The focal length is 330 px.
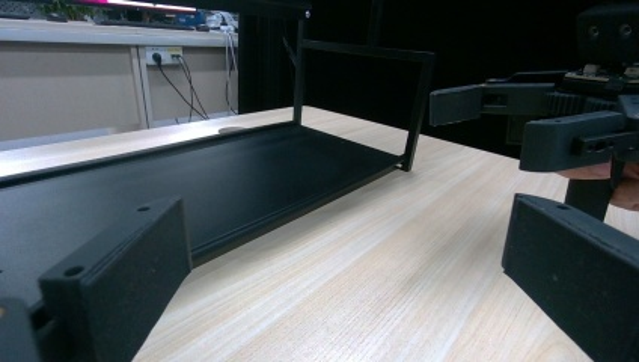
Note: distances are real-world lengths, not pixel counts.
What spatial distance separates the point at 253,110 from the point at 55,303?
1.616 m

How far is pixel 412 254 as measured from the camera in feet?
0.827

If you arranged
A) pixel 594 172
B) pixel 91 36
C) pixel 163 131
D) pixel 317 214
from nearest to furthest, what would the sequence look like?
pixel 594 172 → pixel 317 214 → pixel 163 131 → pixel 91 36

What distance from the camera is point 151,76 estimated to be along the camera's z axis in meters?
1.539

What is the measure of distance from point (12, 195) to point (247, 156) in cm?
21.5

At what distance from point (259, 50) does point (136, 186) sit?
1316mm

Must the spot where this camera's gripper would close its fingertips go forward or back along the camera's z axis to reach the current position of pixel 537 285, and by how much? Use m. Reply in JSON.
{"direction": "back", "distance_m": 0.030}

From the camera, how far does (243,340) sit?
171mm

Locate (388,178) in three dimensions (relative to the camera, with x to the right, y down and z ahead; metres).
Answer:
(0.080, -0.004, 0.386)

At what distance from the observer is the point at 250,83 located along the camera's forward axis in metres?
1.544

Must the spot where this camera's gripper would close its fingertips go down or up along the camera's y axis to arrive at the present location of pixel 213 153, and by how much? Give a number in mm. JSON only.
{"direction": "up", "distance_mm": 42}

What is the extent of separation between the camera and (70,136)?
1.387 meters

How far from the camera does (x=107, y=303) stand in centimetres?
6.1

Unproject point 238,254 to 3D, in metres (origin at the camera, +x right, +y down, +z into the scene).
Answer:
(-0.059, 0.053, 0.239)

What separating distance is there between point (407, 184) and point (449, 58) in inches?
34.54

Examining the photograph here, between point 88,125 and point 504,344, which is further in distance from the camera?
point 88,125

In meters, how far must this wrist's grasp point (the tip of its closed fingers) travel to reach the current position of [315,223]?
0.176

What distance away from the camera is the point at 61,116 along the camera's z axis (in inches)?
52.88

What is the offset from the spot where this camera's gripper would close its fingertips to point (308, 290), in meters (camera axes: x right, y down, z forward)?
(-0.017, 0.062, 0.096)

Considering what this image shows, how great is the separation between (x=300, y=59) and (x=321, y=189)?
9.54 inches

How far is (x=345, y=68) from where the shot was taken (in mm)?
1339

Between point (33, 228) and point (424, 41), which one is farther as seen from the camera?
point (424, 41)

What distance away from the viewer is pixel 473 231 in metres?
0.290

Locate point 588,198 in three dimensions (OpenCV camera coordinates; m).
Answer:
(0.201, 0.012, 0.242)

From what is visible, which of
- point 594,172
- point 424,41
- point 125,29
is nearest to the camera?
point 594,172

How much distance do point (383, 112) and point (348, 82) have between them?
20.0 centimetres

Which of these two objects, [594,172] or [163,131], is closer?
[594,172]
